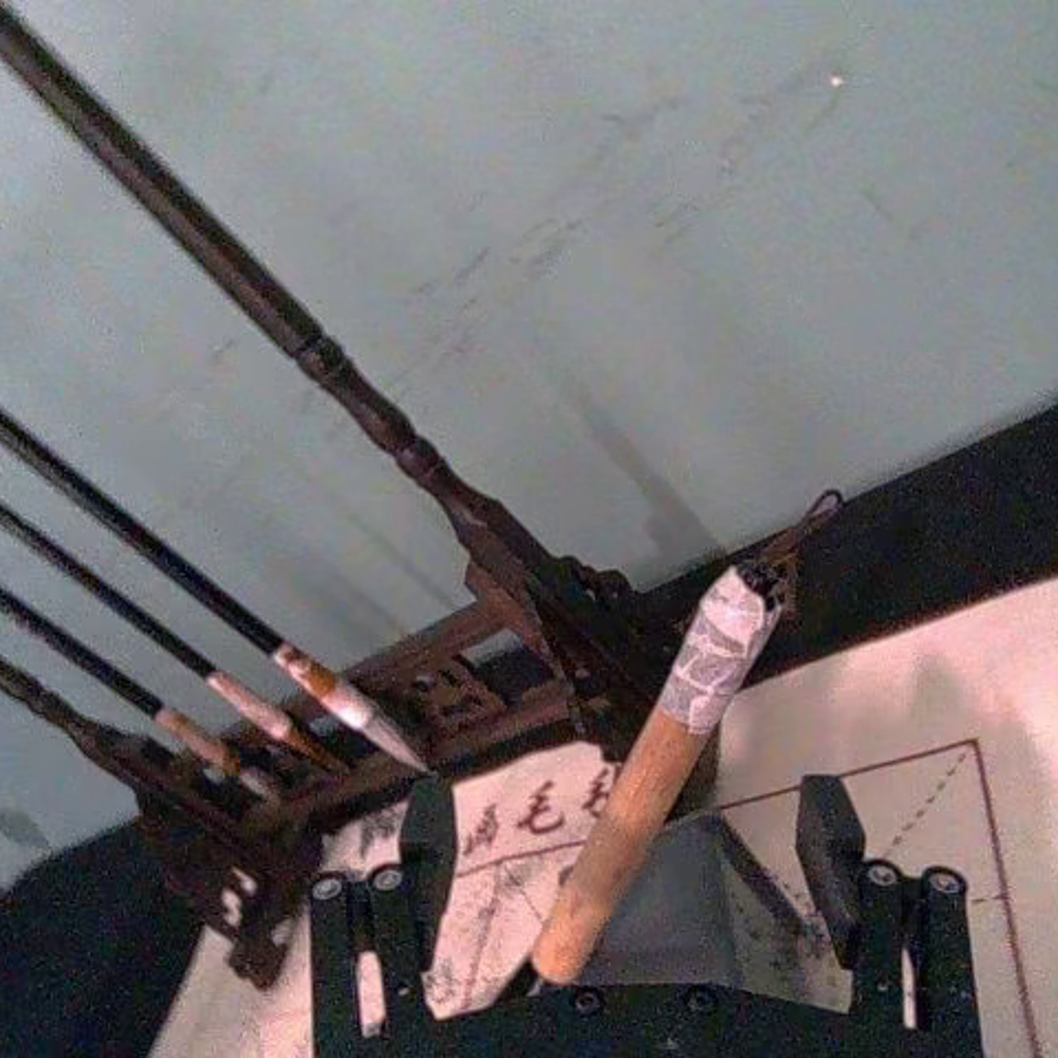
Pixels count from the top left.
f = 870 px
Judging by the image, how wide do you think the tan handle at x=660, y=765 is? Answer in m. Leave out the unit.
0.013
